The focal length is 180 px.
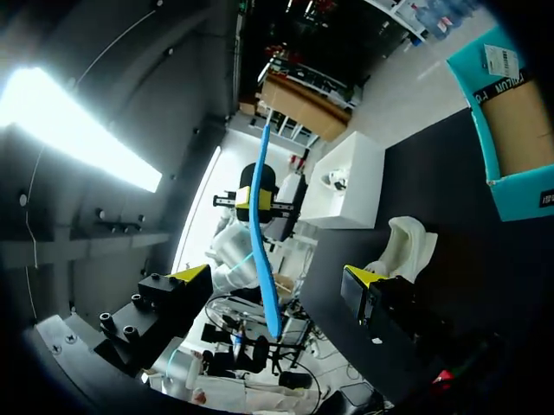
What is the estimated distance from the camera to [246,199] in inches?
8.97

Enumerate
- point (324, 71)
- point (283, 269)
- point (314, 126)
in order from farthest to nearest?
point (283, 269) → point (314, 126) → point (324, 71)

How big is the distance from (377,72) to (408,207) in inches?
128.01

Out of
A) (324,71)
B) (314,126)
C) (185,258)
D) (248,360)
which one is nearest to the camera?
(248,360)

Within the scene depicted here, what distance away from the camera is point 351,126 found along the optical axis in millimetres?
2846

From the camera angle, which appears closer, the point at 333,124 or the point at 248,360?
the point at 248,360

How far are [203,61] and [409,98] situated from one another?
3688 mm

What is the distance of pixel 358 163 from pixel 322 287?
493 mm

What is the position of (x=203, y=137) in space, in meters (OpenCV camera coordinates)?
(-2.155, -1.937, 4.753)

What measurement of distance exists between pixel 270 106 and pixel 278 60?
1113mm

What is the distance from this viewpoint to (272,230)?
2.19 metres

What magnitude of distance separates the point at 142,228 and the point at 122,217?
88.8 centimetres

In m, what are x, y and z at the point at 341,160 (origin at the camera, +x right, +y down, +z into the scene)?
(0.263, -0.182, 0.721)

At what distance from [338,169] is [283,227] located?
44.79 inches

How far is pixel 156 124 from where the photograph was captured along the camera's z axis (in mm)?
2665

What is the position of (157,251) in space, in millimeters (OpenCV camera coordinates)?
(-3433, 1339, 4252)

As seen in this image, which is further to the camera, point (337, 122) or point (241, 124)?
point (241, 124)

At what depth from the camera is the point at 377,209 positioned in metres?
0.53

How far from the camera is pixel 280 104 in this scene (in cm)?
328.1

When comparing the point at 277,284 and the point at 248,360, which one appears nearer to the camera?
the point at 248,360

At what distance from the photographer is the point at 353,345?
36.7 cm

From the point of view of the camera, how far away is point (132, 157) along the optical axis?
141.0cm

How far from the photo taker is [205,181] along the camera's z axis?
4649 millimetres
